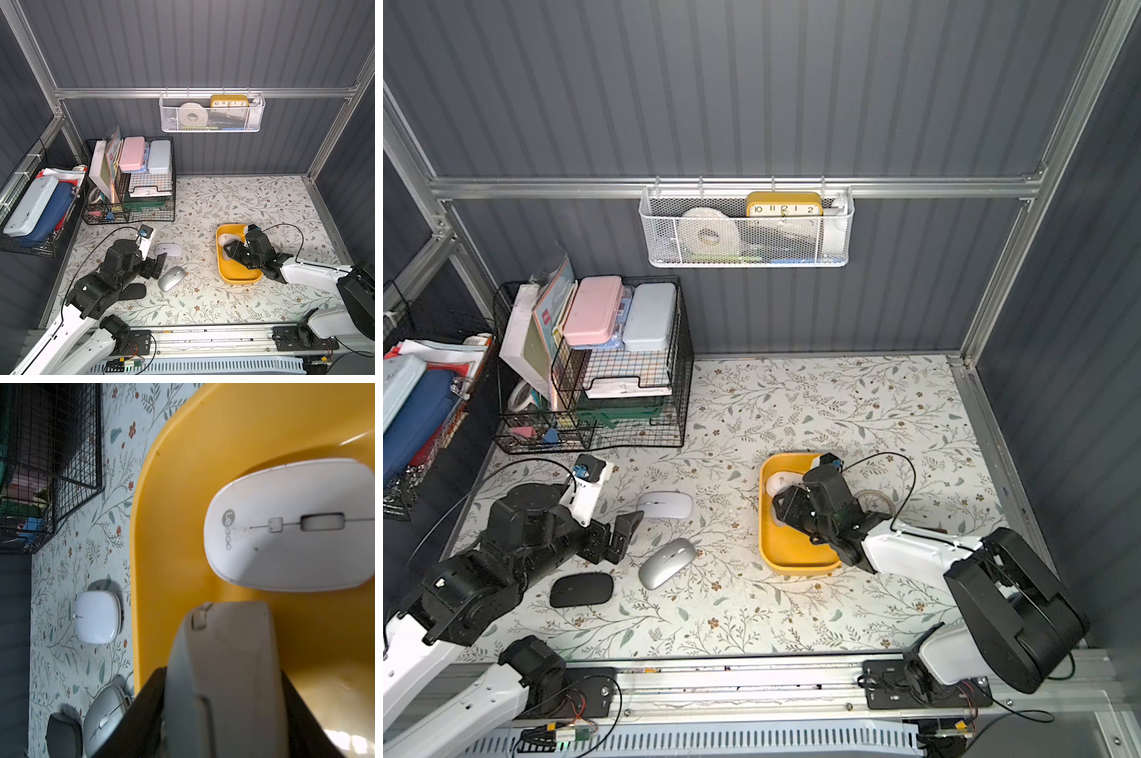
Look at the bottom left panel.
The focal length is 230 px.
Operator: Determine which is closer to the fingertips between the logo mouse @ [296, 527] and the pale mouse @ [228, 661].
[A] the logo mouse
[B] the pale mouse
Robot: B
